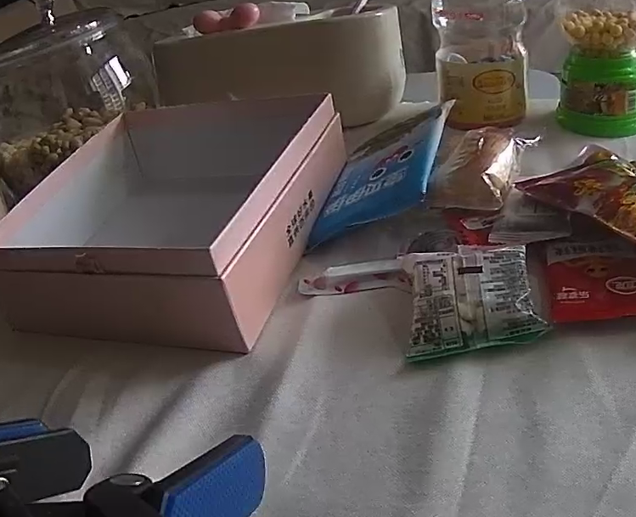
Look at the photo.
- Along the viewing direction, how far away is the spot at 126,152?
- Measured from the camera, the spot at 126,152 is 52.6 centimetres away.
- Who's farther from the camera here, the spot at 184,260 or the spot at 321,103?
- Checking the spot at 184,260 against the spot at 321,103, the farther from the camera turns out to be the spot at 321,103.
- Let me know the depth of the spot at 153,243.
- Measured from the camera, the spot at 153,243 is 46.0 centimetres away.
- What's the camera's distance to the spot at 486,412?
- From the viewpoint of this photo, the spot at 486,412 is 27.0 centimetres away.
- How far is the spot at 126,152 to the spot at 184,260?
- A straight line from the spot at 126,152 to the spot at 184,260 would be 24.9 centimetres long.
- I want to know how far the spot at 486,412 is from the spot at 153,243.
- The spot at 486,412 and the spot at 153,243 are 28.6 centimetres apart.
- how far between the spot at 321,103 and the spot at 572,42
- The direct distance between the spot at 321,103 and the spot at 572,42 works out to 21.6 centimetres.
